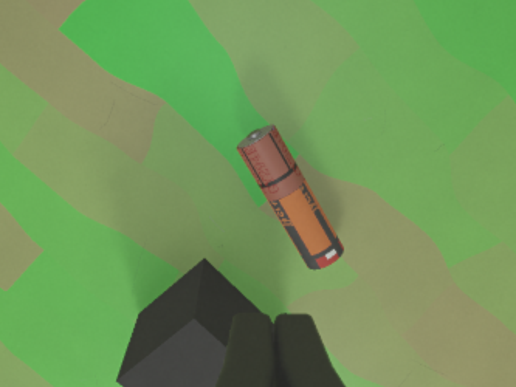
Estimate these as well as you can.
- Is the block located at [183, 347] on the left or right of the gripper as seen in the photo?
A: right B: left
- B
- find the forward offset of the battery located at [290, 197] from the fingertips along the gripper's axis
A: 6.0 centimeters B: 8.6 centimeters
- A
- Check the wrist cam and decide if the hand goes up or down to aim at the battery located at [290, 197].
A: down B: up
- B
- Compute the displacement from the fingertips to the point at [177, 380] in the end-effector frame.
A: left by 2.6 centimeters / down by 3.9 centimeters / forward by 3.3 centimeters B: left by 2.6 centimeters / up by 3.9 centimeters / forward by 3.3 centimeters C: right by 2.6 centimeters / up by 3.9 centimeters / forward by 3.3 centimeters D: right by 2.6 centimeters / down by 3.9 centimeters / forward by 3.3 centimeters
- A
